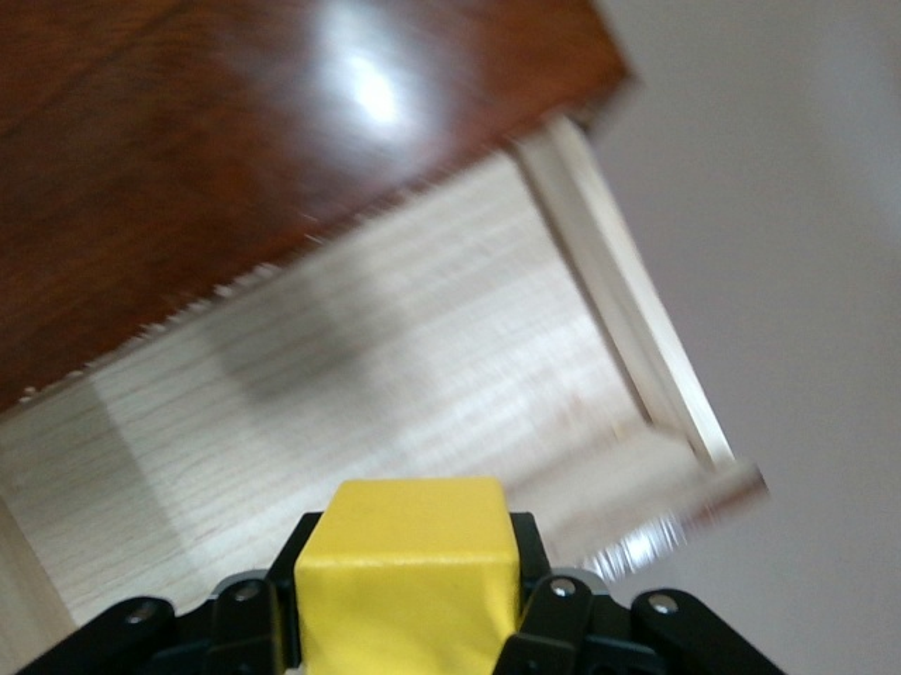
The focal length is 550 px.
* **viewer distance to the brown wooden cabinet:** 18 cm
